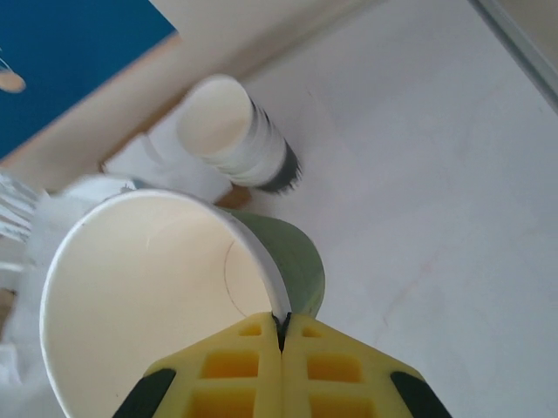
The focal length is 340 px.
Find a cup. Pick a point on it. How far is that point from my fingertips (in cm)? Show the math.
Where the fingertips would meet: pixel (282, 331), depth ~ 9.4 cm
Cup: pixel (223, 128), depth ~ 35.7 cm
Forward = object depth - fingertip depth = 35.7 - 9.4 = 26.3 cm
Right of the fingertips ~ -5.7 cm
Down from the fingertips ~ -11.8 cm
Distance = sqrt(forward**2 + right**2 + down**2) = sqrt(26.3**2 + (-5.7)**2 + (-11.8)**2) = 29.4 cm
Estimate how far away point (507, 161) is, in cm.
39.6
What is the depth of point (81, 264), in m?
0.120
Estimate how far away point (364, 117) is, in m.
0.481
